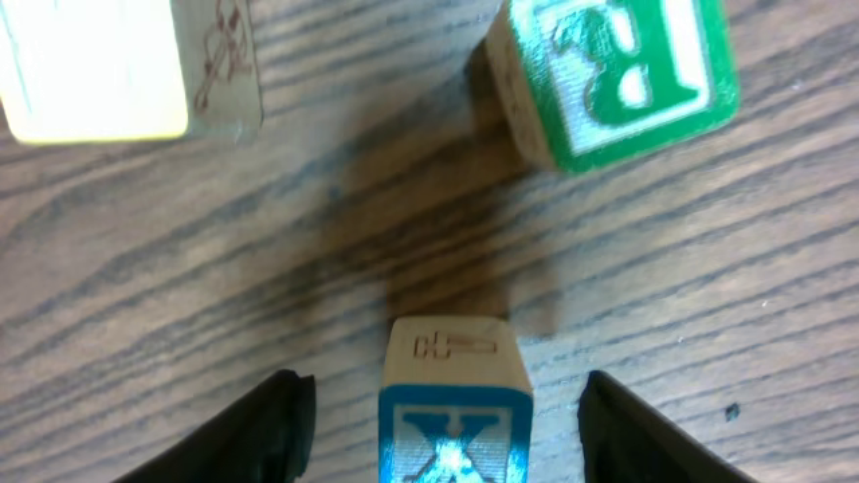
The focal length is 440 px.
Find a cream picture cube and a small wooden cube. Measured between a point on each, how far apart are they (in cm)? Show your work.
Cream picture cube: pixel (126, 69), depth: about 6.6 cm
Small wooden cube: pixel (454, 397), depth: about 8.1 cm
Offset in the image plane: about 7.6 cm
Depth offset = 8.1 - 6.6 = 1.5 cm
Distance = sqrt(offset in the image plane^2 + depth offset^2) = sqrt(7.6^2 + 1.5^2) = 7.7 cm
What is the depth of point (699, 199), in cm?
10.0
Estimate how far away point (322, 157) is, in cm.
10.0
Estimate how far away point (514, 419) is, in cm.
8.2
